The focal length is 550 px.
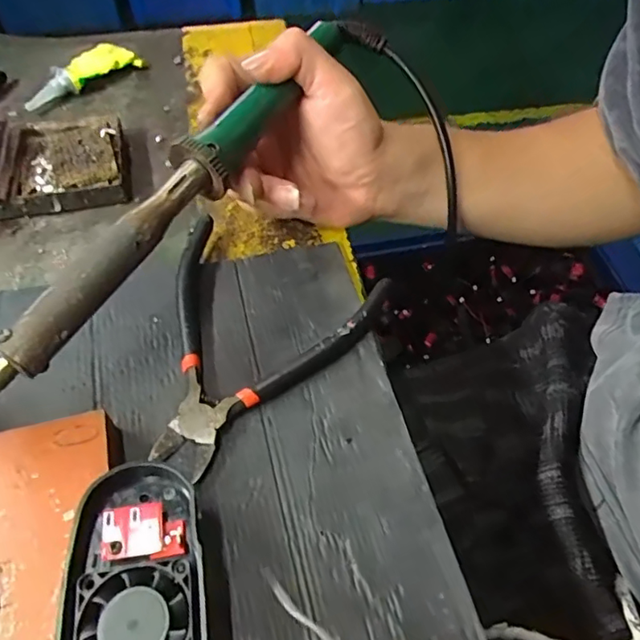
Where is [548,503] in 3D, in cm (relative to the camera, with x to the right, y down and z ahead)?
(13.3, 10.7, 32.0)

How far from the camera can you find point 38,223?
1.138ft

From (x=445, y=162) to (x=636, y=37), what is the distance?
0.12m

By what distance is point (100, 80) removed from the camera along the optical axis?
0.42 meters

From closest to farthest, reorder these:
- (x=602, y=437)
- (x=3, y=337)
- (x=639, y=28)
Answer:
(x=3, y=337) → (x=639, y=28) → (x=602, y=437)

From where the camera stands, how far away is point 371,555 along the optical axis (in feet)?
0.78

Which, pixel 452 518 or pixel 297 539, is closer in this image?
pixel 297 539

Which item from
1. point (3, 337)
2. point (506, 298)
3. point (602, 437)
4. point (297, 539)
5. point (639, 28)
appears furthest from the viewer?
point (506, 298)

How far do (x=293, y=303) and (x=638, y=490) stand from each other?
222 millimetres

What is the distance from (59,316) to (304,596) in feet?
0.50

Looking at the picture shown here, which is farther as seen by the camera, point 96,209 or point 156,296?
point 96,209

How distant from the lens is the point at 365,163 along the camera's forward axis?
0.31 m

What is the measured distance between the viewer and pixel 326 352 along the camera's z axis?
0.937ft

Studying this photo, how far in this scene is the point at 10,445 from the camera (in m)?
0.24

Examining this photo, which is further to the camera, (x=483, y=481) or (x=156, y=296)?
(x=483, y=481)

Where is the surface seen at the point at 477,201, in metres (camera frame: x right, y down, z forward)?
(0.102, -0.076, 0.355)

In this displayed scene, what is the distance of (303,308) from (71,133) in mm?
209

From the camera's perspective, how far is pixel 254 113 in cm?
28.4

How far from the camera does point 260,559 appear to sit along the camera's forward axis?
0.24 metres

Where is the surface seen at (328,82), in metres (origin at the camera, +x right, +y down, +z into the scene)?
(0.004, -0.124, 0.288)

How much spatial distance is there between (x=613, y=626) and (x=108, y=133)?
1.352 feet

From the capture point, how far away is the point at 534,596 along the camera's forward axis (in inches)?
12.32

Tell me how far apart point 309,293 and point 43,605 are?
0.19 metres
